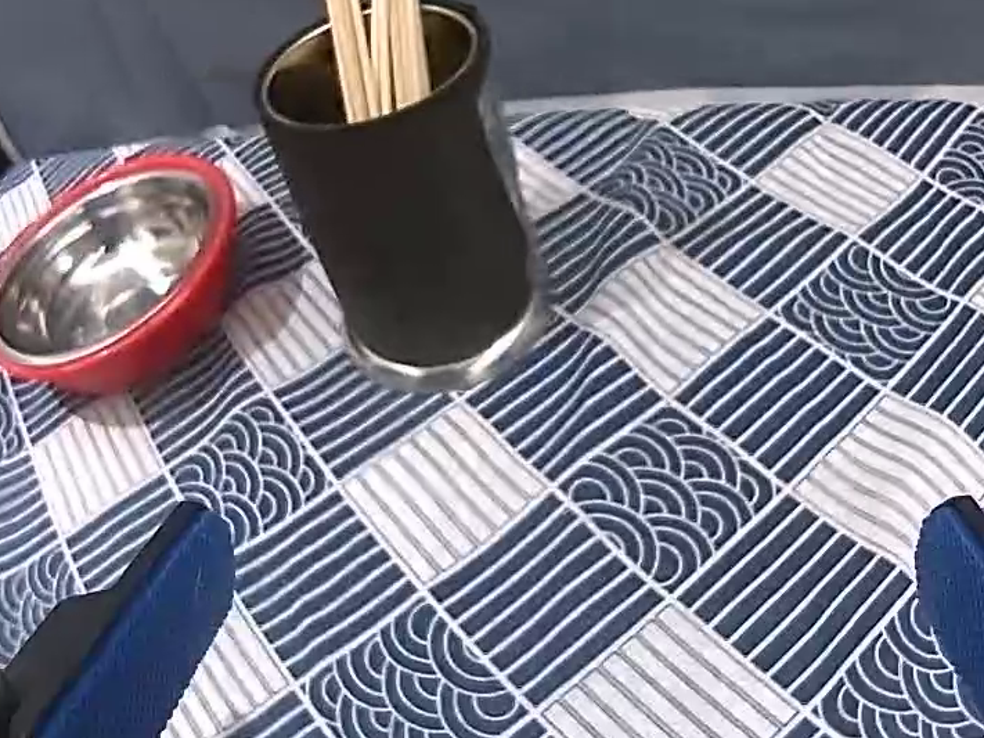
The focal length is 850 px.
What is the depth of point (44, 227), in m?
0.490
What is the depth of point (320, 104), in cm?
39.6
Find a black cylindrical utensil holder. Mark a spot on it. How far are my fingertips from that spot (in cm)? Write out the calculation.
Where the fingertips would meet: pixel (569, 505), depth ≈ 12.9 cm
Black cylindrical utensil holder: pixel (408, 202), depth ≈ 35.4 cm
Ahead = object depth - fingertip depth = 35.4 - 12.9 = 22.5 cm
Right of the fingertips ≈ -6.6 cm
Down from the fingertips ≈ -6.5 cm
Total distance = √(ahead² + right² + down²) = √(22.5² + (-6.6)² + (-6.5)²) = 24.3 cm
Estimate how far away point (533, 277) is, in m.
0.437
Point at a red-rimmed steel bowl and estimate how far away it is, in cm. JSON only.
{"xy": [100, 295], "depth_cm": 48.8}
